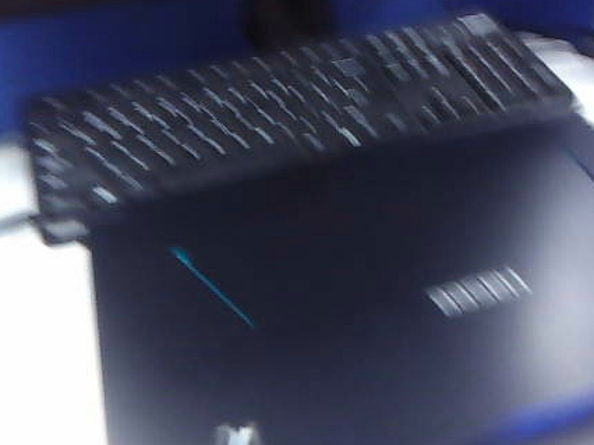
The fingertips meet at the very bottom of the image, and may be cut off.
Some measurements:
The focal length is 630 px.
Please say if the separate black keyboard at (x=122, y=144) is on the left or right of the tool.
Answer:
left
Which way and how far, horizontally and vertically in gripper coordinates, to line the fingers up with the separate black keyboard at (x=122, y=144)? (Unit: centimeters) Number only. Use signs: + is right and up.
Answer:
[-12.7, -12.6]
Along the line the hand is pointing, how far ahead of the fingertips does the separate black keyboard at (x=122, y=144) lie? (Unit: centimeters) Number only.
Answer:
36.2
